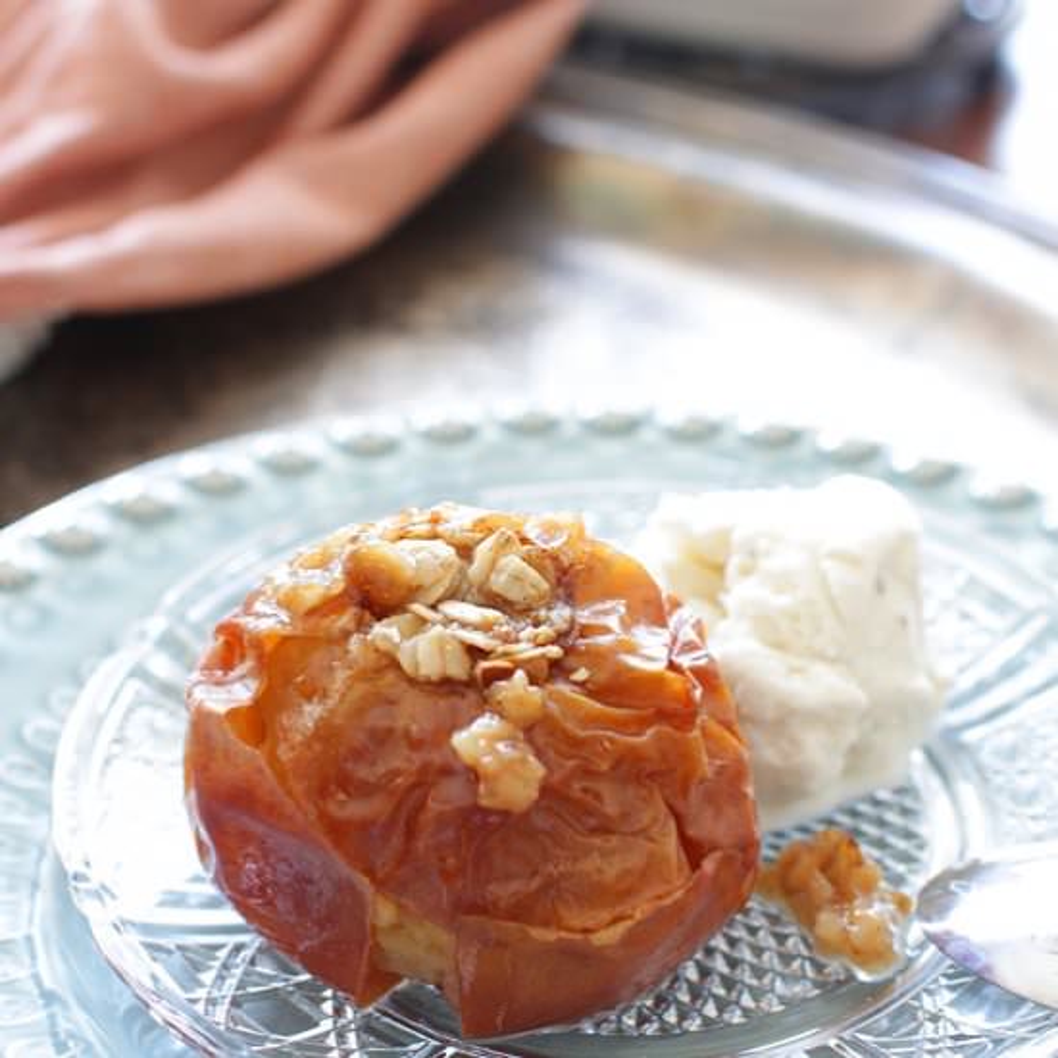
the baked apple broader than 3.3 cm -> Yes.
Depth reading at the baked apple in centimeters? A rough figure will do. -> 35
